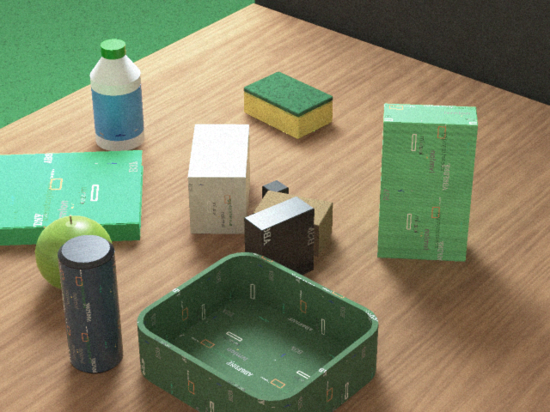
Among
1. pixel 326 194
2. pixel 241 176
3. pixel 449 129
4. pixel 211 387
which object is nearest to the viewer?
pixel 211 387

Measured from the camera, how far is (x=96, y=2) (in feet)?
11.724

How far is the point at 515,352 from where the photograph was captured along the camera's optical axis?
1.310 meters

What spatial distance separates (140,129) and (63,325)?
14.67 inches

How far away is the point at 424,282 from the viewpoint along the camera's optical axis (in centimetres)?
140.8

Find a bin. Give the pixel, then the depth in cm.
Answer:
(257, 340), 132.2 cm

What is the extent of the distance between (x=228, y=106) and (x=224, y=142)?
23.6 cm

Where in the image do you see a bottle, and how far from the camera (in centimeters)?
(117, 99), 160.2 centimeters

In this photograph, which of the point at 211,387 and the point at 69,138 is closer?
the point at 211,387

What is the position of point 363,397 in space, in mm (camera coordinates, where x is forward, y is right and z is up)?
(1254, 84, -184)

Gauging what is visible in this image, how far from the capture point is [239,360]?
1.295 m

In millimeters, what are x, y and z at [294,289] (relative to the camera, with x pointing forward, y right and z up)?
(1331, 20, -85)

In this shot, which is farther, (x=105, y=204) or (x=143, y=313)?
(x=105, y=204)

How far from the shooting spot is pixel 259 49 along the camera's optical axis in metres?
1.882

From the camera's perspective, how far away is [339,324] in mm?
1307

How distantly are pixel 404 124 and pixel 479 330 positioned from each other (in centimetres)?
22.4

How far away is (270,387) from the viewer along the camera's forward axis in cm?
126.2

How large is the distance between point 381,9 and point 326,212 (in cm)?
52.6

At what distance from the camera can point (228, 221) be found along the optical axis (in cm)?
147.8
